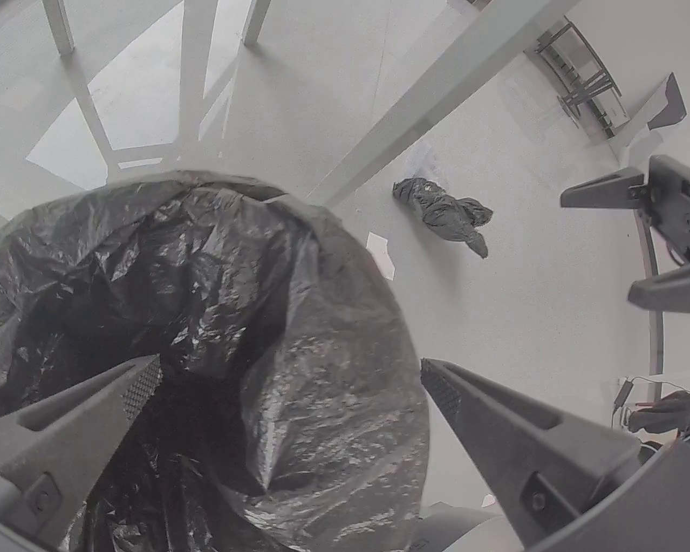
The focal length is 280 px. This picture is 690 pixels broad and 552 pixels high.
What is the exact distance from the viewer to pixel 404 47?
2.055 ft

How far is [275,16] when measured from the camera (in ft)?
1.403

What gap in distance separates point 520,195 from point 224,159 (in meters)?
0.790

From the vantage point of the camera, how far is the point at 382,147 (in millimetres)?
218

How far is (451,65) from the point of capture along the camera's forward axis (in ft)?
0.482

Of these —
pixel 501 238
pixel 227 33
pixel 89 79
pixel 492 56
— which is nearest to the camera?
pixel 492 56

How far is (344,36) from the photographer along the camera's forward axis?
514 millimetres

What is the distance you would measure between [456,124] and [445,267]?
39.7cm

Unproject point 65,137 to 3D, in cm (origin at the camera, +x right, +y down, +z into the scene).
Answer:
(-36.5, -17.3, 22.1)

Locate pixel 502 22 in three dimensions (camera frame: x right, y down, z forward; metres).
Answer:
(0.096, -0.130, 0.108)

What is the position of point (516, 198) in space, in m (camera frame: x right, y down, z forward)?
(0.481, -0.194, 0.718)

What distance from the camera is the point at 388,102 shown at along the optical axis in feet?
1.739

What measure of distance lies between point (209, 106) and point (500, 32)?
38.9 centimetres

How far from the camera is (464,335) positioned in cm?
51.8

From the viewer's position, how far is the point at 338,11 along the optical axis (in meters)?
0.532

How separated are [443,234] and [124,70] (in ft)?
1.898

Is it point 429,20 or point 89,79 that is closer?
point 89,79

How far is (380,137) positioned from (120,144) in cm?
33.4

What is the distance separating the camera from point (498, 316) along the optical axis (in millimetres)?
581

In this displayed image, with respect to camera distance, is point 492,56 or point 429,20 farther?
point 429,20

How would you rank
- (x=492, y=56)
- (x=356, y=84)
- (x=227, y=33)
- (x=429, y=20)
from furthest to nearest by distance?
(x=429, y=20), (x=356, y=84), (x=227, y=33), (x=492, y=56)

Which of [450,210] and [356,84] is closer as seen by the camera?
[450,210]

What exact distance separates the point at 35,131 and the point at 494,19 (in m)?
0.514
